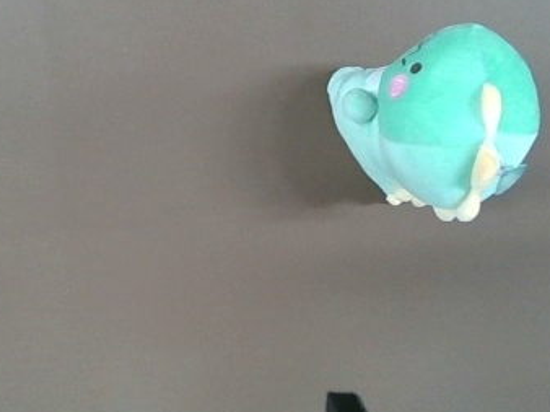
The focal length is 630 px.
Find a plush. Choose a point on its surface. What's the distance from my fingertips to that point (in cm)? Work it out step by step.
Where the fingertips would meet: pixel (146, 407), depth ~ 16.4 cm
Plush: pixel (438, 126), depth ~ 40.8 cm
Forward = object depth - fingertip depth = 40.8 - 16.4 = 24.4 cm
Right of the fingertips ~ 17.4 cm
Down from the fingertips ~ -9.4 cm
Straight-line distance = sqrt(forward**2 + right**2 + down**2) = sqrt(24.4**2 + 17.4**2 + (-9.4)**2) = 31.4 cm
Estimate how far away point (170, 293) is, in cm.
61.9
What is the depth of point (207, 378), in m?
0.641
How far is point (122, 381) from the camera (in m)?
0.641
